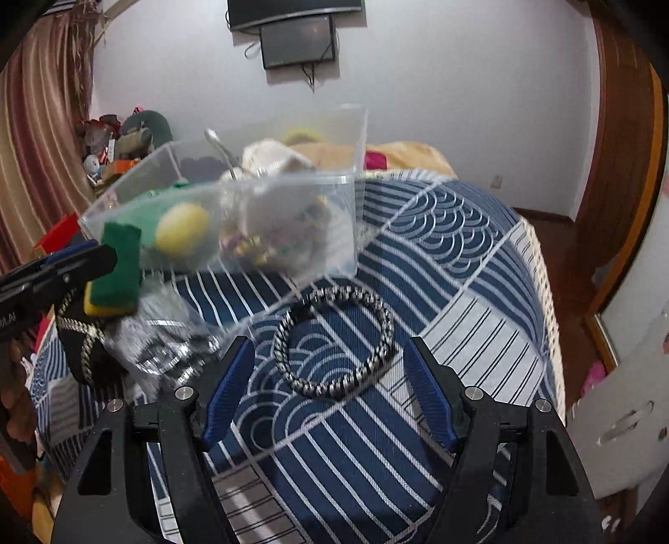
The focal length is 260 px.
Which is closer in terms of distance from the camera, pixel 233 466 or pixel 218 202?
pixel 233 466

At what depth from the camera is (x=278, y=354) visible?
0.131 metres

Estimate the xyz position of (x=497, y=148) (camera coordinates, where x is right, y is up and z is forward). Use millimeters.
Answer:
(1067, 809, 1212)

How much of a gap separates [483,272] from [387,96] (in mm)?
1428

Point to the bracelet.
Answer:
(335, 341)

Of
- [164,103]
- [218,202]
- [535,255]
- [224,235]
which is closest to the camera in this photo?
[218,202]

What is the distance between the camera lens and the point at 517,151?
1.183m

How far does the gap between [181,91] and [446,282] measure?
1842 mm

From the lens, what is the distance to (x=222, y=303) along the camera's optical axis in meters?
0.159

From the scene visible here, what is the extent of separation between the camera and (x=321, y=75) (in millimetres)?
1091

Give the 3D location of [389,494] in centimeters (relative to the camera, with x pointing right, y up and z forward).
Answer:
(2.7, -9.5, 8.1)

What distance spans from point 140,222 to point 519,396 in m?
0.250

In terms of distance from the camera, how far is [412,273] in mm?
147

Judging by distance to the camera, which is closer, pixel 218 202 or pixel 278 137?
pixel 218 202

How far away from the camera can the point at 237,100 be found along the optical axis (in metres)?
1.203

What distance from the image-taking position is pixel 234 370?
0.087m

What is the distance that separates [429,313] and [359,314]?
0.039 metres

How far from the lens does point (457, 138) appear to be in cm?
123.5
